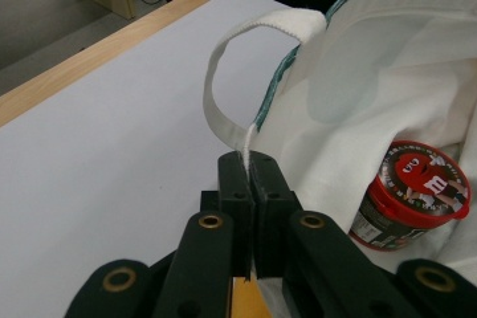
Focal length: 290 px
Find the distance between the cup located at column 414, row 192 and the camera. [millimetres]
Close to 192 millimetres.
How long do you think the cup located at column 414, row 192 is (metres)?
Best guess, 0.085 metres.
